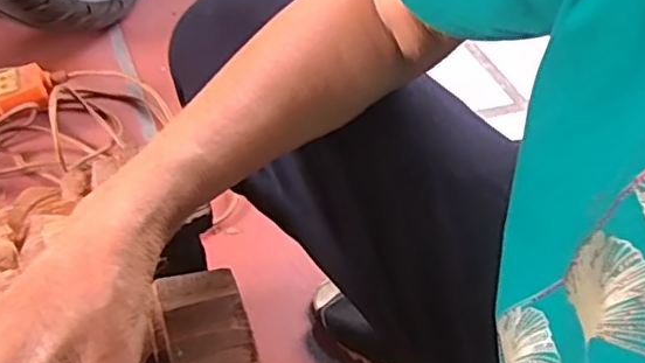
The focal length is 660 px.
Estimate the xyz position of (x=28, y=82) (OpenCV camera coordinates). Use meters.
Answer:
(-0.344, -0.117, 0.761)

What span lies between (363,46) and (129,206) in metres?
0.159

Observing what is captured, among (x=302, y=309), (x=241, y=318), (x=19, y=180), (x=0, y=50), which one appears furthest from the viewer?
(x=0, y=50)

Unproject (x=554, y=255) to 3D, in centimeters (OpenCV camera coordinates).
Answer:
(11.2, 3.6, 32.9)

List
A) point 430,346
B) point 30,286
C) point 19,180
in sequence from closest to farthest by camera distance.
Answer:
point 30,286 < point 430,346 < point 19,180

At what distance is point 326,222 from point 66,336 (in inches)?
8.43

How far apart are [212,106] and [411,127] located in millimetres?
161

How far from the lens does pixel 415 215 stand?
1.437 ft

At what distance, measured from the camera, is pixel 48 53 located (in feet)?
3.034

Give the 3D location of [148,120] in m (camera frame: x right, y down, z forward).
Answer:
(-0.227, -0.079, 0.857)

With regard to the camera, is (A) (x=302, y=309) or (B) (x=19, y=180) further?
(B) (x=19, y=180)

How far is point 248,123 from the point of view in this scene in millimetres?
323

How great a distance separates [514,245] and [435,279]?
0.090 meters

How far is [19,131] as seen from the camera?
2.564 ft

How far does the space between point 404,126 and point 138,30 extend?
67.9 centimetres

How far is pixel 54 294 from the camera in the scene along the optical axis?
25.5cm

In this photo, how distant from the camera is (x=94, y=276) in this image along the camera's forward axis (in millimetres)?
261

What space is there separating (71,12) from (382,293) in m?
0.625

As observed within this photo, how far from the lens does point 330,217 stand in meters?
0.433

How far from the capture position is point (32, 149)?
79.0cm

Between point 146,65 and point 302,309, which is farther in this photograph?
point 146,65

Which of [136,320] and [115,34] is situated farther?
[115,34]

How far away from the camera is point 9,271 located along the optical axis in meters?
0.362
